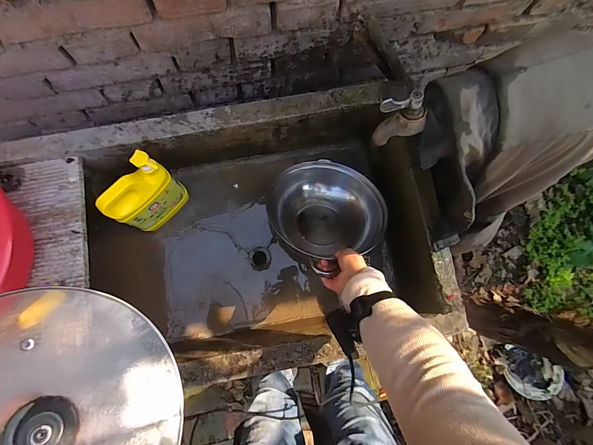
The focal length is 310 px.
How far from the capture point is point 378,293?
1.534ft

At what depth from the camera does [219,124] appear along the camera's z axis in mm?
622

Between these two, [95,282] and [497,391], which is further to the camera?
[497,391]

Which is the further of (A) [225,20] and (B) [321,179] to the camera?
(B) [321,179]

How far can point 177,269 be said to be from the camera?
0.788 metres

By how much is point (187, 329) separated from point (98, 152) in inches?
17.93

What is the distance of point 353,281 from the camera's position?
0.495 m

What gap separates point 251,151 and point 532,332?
31.29 inches

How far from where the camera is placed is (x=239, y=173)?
825 mm

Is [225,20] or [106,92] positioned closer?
[225,20]

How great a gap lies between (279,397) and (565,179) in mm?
1504

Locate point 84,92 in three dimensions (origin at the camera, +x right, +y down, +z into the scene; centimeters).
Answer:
(-44.3, -27.1, 62.1)

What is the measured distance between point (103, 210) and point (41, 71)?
27.4 centimetres

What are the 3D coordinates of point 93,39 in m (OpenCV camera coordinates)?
(-0.346, -0.312, 0.507)

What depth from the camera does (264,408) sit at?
72.3 centimetres

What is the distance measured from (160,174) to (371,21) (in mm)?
504

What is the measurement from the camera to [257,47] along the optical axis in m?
0.609

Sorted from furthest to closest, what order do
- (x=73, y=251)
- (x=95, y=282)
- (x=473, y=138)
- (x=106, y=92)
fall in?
(x=95, y=282)
(x=106, y=92)
(x=73, y=251)
(x=473, y=138)

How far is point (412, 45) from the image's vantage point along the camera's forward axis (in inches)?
27.72

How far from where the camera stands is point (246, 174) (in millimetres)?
827

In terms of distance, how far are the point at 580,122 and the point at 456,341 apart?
116.3 cm

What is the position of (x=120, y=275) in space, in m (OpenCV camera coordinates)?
(-0.440, 0.132, 0.752)

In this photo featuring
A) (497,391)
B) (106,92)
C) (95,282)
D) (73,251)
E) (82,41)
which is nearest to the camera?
(82,41)
